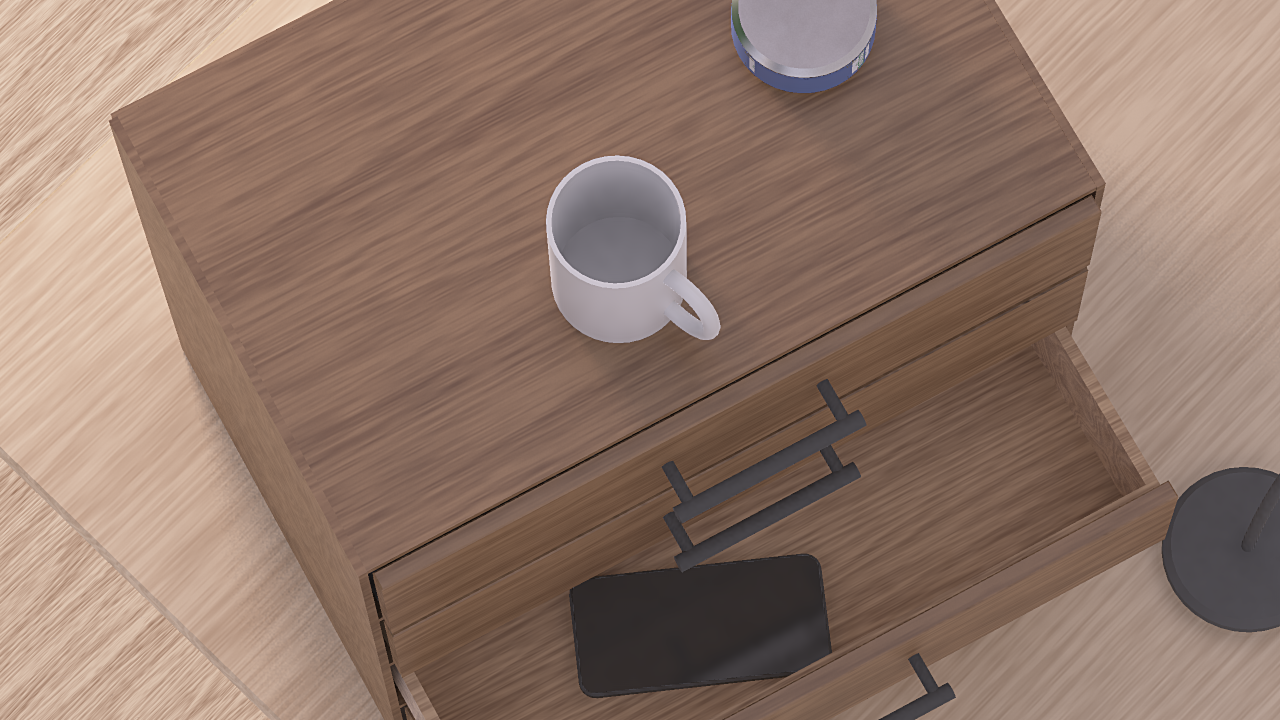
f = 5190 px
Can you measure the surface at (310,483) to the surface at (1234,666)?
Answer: 73 cm
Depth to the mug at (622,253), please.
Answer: 301 cm
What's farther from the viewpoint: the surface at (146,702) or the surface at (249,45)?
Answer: the surface at (146,702)
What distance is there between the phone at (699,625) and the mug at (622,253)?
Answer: 36 cm
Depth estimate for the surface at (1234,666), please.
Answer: 340 cm
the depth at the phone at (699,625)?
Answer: 328 cm
